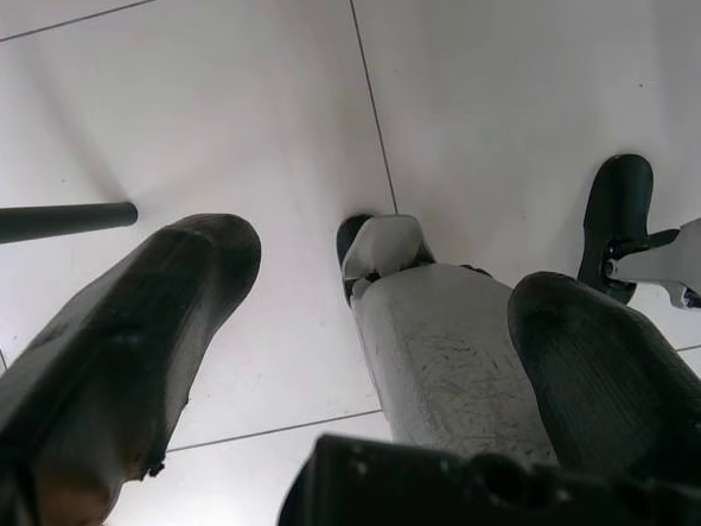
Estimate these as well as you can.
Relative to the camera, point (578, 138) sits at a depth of 560 mm.
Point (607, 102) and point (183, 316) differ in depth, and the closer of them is point (183, 316).
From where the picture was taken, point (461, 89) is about 555 mm away.
